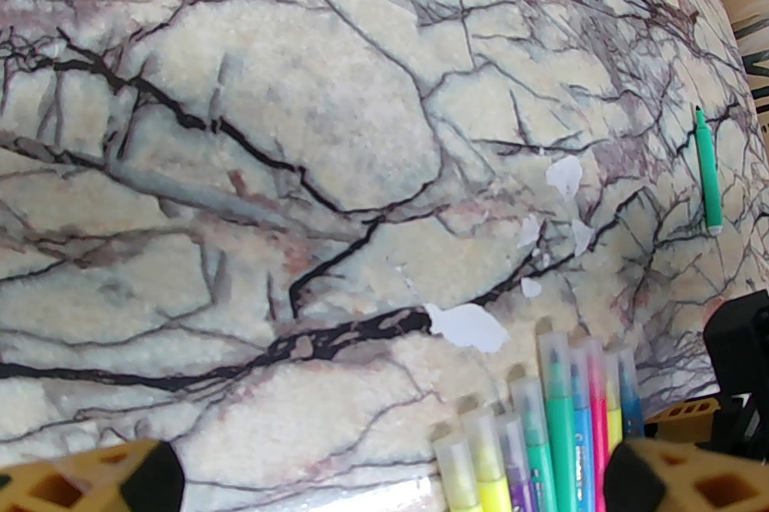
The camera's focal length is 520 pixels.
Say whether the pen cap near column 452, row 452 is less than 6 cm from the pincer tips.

no

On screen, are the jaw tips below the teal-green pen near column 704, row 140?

Yes.

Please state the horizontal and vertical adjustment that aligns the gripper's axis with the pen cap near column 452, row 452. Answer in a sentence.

The alignment correction needed for the pen cap near column 452, row 452 in the tool frame is 0.034 m to the right and 0.105 m down.

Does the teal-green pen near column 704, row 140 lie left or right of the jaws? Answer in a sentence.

The lateral correction needed for the teal-green pen near column 704, row 140 is to the right.

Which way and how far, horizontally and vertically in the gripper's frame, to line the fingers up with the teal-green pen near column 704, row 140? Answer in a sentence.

The sideways and vertical offset from the gripper's axis to the teal-green pen near column 704, row 140 is 0.306 m to the right and 0.040 m down.

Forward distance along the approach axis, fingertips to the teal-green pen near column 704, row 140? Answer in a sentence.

The remaining forward travel before the fingers are even with the teal-green pen near column 704, row 140 is 0.326 m.

